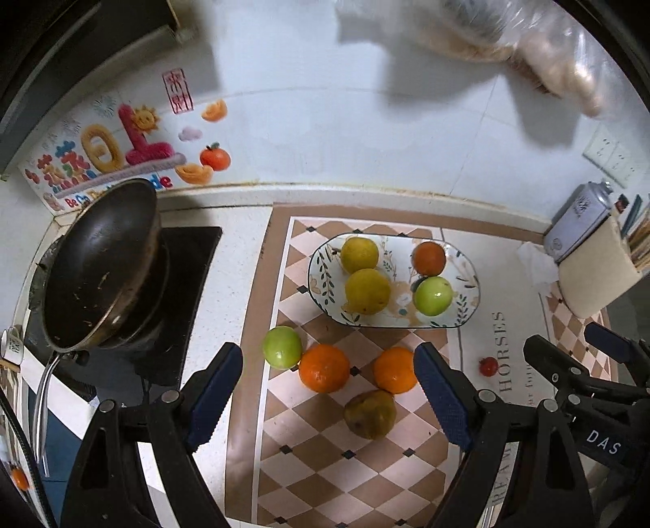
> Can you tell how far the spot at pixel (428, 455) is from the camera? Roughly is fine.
about 256 millimeters
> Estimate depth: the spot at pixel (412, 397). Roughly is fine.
about 300 millimeters
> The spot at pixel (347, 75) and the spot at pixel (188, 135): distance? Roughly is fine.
about 277 millimeters
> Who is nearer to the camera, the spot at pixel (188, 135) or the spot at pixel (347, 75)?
the spot at pixel (347, 75)
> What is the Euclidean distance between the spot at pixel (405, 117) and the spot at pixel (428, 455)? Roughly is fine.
about 482 millimeters
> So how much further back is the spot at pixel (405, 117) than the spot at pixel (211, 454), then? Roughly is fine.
about 45 millimeters
